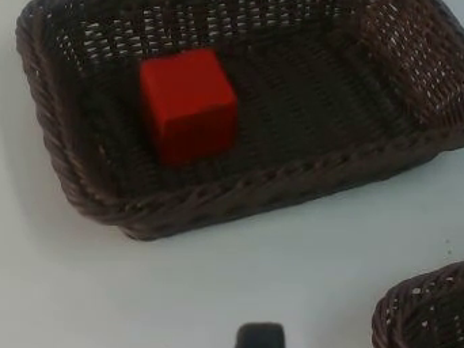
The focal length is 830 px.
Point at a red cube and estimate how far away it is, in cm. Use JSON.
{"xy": [187, 95], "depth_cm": 51.5}
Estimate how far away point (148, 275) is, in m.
0.513
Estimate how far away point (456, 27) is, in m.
0.581
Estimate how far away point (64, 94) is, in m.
0.527
